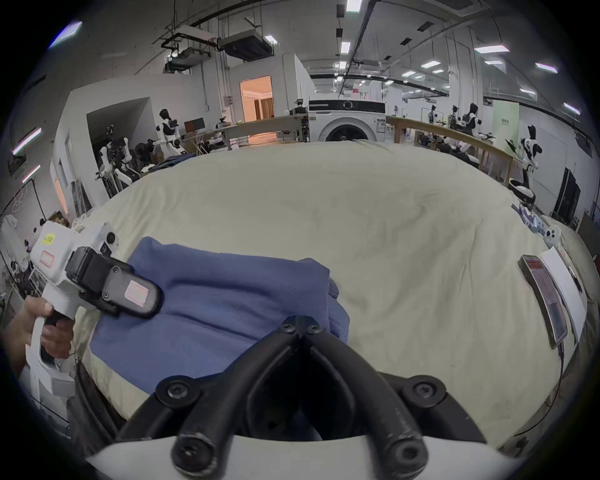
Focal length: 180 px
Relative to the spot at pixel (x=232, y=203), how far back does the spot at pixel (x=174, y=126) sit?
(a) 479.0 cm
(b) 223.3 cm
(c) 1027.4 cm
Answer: (b)
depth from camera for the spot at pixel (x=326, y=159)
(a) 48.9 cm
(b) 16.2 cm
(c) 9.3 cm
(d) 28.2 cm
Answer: (a)
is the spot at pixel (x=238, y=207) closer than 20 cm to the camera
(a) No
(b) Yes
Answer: (a)
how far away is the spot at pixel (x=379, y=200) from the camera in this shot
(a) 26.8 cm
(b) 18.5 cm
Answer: (a)
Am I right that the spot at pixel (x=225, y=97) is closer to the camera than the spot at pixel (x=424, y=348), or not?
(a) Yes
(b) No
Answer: (b)
